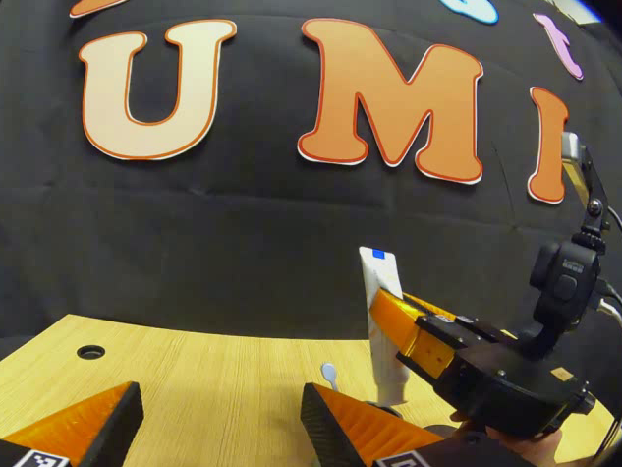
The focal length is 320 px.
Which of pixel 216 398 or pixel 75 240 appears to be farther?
pixel 75 240

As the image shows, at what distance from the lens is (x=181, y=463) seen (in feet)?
0.854

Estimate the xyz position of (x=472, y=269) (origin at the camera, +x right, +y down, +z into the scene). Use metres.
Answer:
(0.375, 0.084, 0.647)

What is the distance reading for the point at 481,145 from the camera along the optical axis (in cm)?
57.9

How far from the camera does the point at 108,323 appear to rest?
1.842 ft

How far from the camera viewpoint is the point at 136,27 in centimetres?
44.0

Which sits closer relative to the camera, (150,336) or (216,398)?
(216,398)

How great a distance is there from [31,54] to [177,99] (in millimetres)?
420

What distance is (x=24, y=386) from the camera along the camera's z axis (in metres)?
0.281

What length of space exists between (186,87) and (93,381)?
0.620m

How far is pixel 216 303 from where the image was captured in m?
0.596

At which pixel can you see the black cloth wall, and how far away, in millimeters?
(205, 254), 571 millimeters

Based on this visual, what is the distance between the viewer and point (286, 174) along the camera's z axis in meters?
0.556

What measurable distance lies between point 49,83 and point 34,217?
1.175ft

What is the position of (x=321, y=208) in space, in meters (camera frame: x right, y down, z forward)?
(0.021, -0.051, 0.578)

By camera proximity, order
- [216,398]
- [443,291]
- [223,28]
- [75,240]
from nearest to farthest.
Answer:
[216,398]
[223,28]
[75,240]
[443,291]

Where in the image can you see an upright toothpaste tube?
(388,377)

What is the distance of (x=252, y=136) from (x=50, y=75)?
501mm

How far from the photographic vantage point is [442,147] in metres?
0.566
